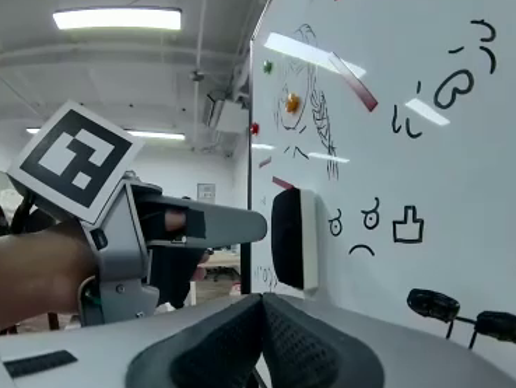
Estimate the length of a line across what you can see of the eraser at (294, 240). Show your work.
Physical size ≈ 11.0 cm
Endpoints: (294, 188), (294, 287)
Size in pixels = 287 − 188 = 99 px
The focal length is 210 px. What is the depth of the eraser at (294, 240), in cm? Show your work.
Distance = focal length × physical size ÷ size in pixels = 210 × 11.0 ÷ 99 = 23.3 cm
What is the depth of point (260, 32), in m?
0.494
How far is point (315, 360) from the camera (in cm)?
6.5
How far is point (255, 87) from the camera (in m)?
0.506
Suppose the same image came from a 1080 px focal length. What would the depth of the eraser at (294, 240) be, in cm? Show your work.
Distance = focal length × physical size ÷ size in pixels = 1080 × 11.0 ÷ 99 = 120.0 cm
